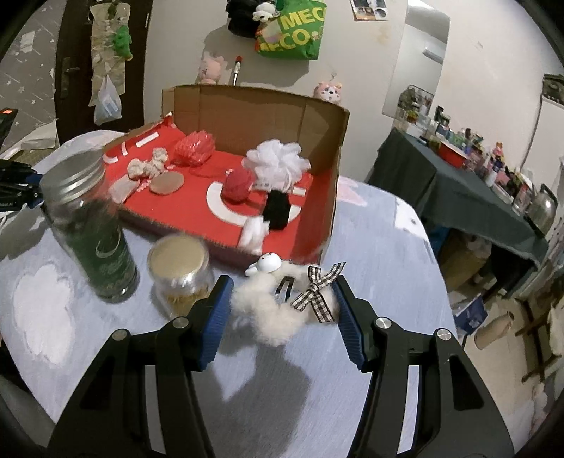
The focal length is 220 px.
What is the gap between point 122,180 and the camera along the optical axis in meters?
0.265

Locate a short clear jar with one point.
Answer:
(180, 271)

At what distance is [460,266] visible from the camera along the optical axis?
948 millimetres

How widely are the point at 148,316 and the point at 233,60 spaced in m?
1.442

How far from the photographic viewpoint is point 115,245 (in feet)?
0.444

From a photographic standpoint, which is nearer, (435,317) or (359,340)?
(359,340)

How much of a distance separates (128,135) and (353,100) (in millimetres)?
1194

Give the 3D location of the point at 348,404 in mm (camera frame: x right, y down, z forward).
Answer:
(53, 142, 122)

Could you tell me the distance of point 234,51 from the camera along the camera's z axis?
1017mm

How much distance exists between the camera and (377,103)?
104.9 centimetres

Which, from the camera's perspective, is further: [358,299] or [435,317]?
[435,317]

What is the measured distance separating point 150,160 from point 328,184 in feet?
1.017

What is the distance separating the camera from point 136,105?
49.07 inches

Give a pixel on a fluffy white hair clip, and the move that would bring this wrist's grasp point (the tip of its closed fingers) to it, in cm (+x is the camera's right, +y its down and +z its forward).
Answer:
[271,310], offset (-0.5, 0.4, -3.2)

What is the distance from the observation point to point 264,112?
1.160 feet

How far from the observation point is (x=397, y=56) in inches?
32.57

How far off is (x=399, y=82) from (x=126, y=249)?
4.637 feet

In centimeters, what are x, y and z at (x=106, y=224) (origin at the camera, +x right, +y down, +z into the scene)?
(-12.8, 0.0, 12.4)

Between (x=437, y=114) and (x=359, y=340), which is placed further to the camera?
(x=437, y=114)
